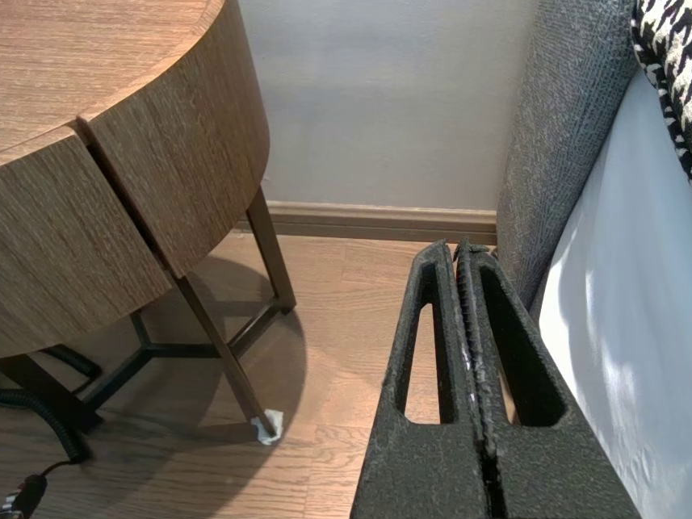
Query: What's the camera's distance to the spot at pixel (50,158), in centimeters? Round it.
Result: About 29 centimeters
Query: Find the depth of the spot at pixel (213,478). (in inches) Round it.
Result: About 29 inches
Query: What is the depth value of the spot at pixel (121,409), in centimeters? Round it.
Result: About 81 centimeters
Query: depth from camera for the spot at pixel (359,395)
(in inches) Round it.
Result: About 31 inches
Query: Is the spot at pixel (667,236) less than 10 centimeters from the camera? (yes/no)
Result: No
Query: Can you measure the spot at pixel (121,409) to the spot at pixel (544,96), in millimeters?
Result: About 734 millimeters
